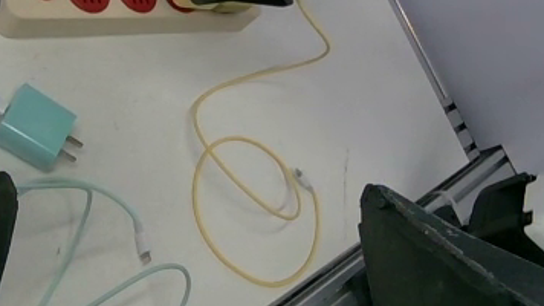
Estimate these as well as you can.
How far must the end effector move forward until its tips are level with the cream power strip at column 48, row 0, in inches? 10.3 inches
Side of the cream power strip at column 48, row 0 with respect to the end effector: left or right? left
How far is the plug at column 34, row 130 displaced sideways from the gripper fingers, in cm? 11.2 centimeters left
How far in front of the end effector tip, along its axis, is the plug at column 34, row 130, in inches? 6.5 inches
